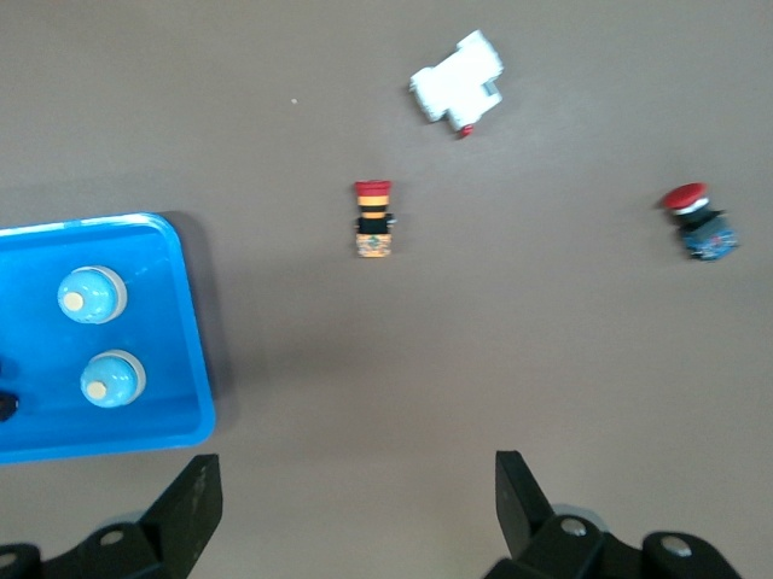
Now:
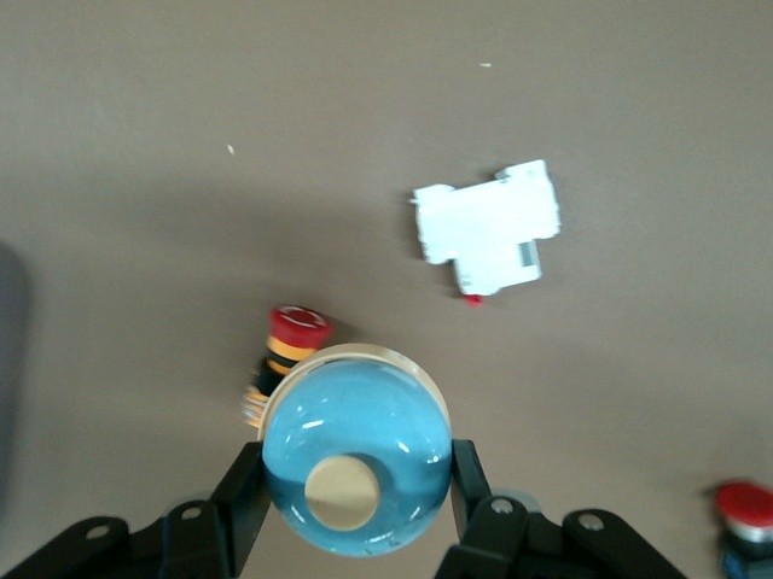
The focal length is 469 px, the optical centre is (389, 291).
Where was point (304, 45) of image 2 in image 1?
[315, 21]
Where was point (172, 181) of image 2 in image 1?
[265, 134]
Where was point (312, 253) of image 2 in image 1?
[363, 145]
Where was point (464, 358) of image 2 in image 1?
[477, 175]
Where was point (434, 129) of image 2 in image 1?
[408, 41]
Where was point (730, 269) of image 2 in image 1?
[616, 56]
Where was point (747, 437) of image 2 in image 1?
[668, 158]
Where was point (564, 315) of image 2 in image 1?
[527, 124]
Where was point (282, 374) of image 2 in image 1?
[375, 218]
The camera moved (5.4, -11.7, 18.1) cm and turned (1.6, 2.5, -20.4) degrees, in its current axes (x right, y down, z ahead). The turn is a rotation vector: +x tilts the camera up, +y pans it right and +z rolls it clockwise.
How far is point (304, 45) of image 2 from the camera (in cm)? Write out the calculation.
In image 1: (315, 21)
Lens distortion: small
Without the rotation = (315, 21) rotated by (-1.6, -2.5, 20.4) degrees = (391, 25)
Shift in x = 391 - 304 = 87 px
Pixels from centre = 391 - 389 = 2 px
Depth = (focal length × move right - pixels from centre × move ahead) / shift = (469 × 5.4 - 2 × 18.1) / 87 = (2532.6 - 36.2) / 87 = 2496.4 / 87 = 28.7 cm
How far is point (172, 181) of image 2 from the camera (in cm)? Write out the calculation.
In image 1: (265, 134)
Lens distortion: small
Without the rotation = (265, 134) rotated by (-1.6, -2.5, 20.4) degrees = (305, 110)
Shift in x = 305 - 172 = 133 px
Pixels from centre = 305 - 389 = -84 px
Depth = (focal length × move right - pixels from centre × move ahead) / shift = (469 × 5.4 - (-84) × 18.1) / 133 = (2532.6 - (-1520.4)) / 133 = 4053 / 133 = 30.5 cm
